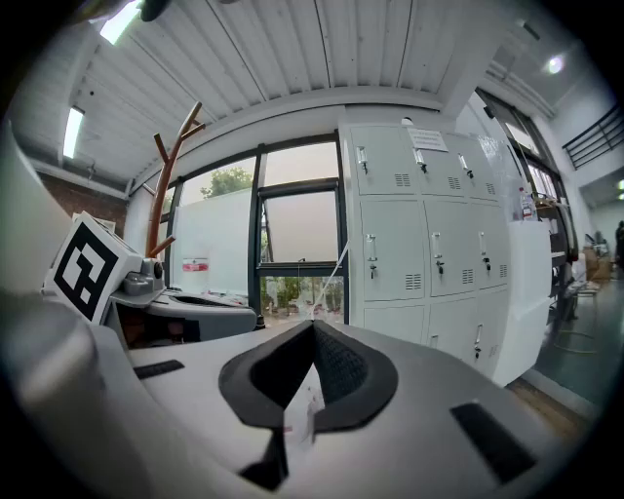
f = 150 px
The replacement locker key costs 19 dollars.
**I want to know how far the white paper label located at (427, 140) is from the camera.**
2ft

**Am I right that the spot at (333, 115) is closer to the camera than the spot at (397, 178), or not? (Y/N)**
N

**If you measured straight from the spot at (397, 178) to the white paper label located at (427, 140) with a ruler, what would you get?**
1ft

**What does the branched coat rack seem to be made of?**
Brown wood

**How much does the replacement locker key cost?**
The replacement locker key costs 19 dollars.

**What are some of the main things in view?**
Lockers, windows, a coat rack, a black and white marker

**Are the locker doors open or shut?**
The locker doors are shut.

